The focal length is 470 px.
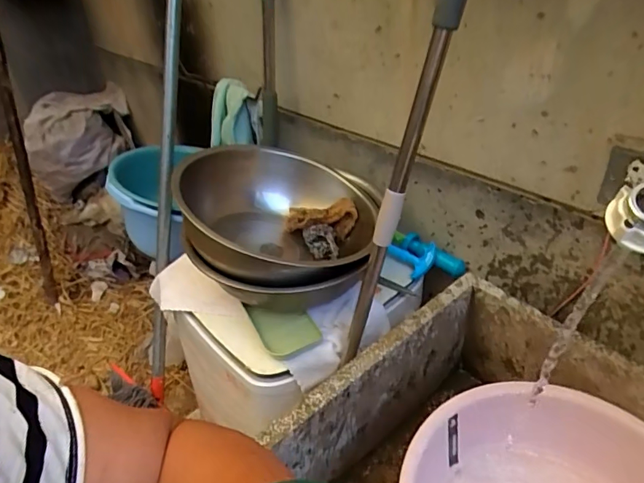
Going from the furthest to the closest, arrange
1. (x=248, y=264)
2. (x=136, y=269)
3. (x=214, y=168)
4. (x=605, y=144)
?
(x=136, y=269) → (x=214, y=168) → (x=248, y=264) → (x=605, y=144)

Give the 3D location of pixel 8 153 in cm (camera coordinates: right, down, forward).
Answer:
(-137.1, -38.5, 204.8)

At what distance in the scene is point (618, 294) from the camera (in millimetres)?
673

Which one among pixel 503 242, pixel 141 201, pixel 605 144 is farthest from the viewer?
pixel 141 201

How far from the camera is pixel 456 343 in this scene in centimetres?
82.1

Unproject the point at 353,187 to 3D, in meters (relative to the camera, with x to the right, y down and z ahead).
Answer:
(0.061, -0.106, 0.925)

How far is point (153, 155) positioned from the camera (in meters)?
1.19

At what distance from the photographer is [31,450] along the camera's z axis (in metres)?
0.22

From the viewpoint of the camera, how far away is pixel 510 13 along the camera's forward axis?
2.073ft

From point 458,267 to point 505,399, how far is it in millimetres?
257

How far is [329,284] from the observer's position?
708mm

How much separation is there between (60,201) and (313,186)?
4.966 feet

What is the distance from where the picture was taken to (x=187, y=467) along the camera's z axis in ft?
0.85

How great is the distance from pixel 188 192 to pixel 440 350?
1.733ft

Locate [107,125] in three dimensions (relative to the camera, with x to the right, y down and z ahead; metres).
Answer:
(-0.881, -0.477, 1.928)

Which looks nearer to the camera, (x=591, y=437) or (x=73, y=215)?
(x=591, y=437)

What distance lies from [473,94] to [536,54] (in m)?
0.11

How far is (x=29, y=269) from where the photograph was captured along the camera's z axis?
1.84m

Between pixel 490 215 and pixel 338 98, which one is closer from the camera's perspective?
pixel 490 215

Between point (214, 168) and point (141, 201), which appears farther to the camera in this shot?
point (141, 201)

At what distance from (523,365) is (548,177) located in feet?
1.01

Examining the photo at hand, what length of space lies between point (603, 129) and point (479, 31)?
0.22 meters

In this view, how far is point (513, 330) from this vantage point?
747mm
